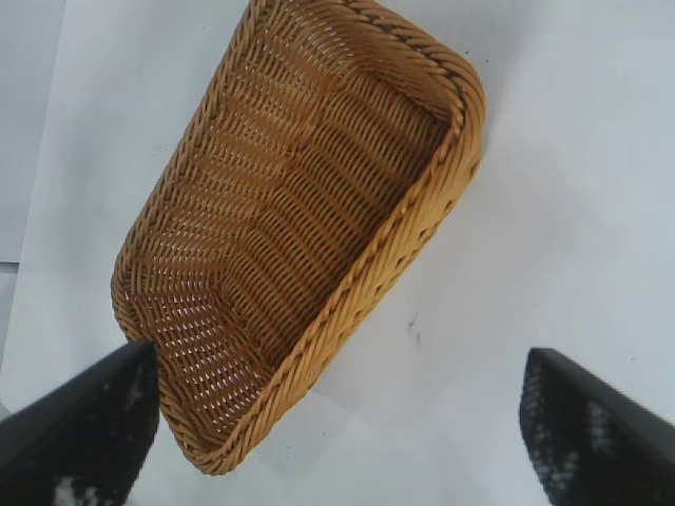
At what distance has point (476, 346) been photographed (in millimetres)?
305

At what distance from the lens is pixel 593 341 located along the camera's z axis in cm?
27.1

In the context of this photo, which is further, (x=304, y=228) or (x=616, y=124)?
(x=304, y=228)

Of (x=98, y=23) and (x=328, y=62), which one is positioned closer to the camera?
(x=328, y=62)

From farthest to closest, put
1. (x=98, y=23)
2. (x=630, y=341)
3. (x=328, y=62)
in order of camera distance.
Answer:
(x=98, y=23)
(x=328, y=62)
(x=630, y=341)

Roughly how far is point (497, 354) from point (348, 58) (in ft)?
0.702

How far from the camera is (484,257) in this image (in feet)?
1.007

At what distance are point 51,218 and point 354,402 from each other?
0.439 metres

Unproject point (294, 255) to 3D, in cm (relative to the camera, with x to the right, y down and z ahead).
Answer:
(-3.3, 0.9, 38.9)

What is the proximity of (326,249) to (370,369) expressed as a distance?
0.286 ft

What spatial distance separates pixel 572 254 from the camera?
0.281 metres

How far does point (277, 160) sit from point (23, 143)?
413mm

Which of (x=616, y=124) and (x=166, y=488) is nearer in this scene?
(x=616, y=124)

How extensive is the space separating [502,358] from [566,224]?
0.081 m

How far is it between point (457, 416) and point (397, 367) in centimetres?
4.6

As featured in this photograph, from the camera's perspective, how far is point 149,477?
1.540 feet

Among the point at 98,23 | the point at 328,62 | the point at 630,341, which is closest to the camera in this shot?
the point at 630,341

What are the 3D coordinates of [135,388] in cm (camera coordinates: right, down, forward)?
(-4.0, 2.9, 10.6)

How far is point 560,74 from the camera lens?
0.293m

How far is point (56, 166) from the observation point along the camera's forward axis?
60.8 cm

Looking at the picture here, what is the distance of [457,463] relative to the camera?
30.6 centimetres

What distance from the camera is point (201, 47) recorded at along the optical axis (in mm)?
475

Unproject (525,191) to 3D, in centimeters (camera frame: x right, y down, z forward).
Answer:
(10.4, -2.9, 29.7)
